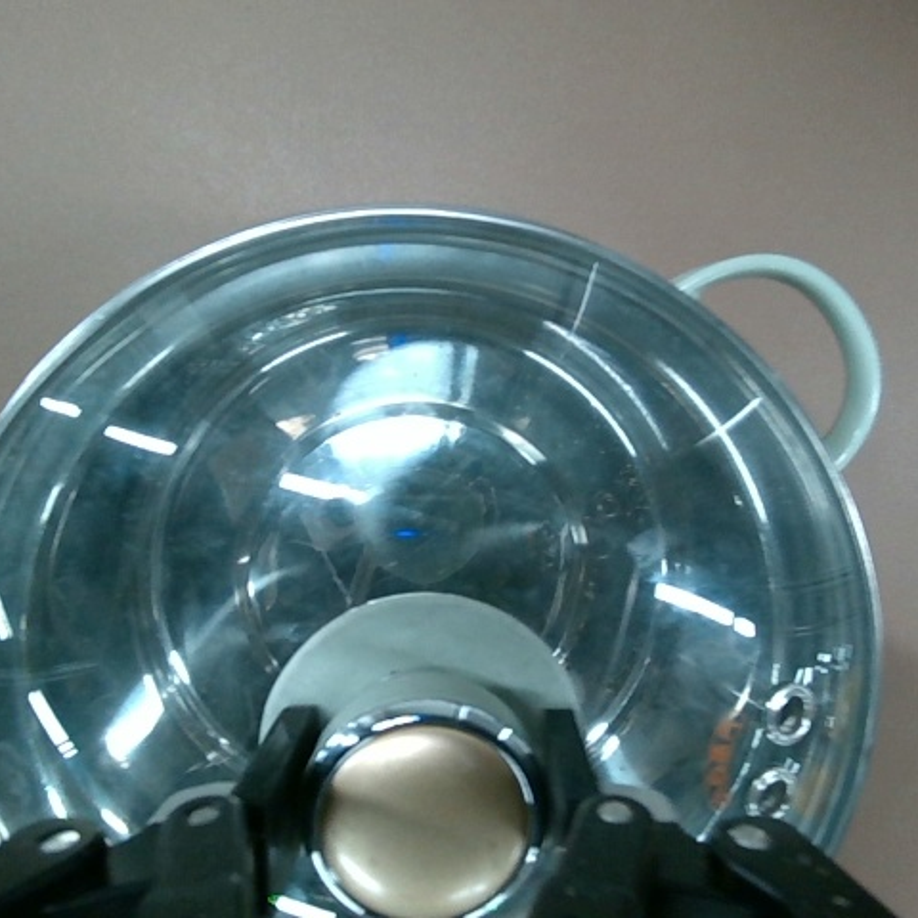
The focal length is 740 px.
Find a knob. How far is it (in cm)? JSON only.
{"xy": [423, 823], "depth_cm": 12.9}
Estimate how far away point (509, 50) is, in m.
0.292
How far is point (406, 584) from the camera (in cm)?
20.1
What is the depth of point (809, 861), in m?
0.101
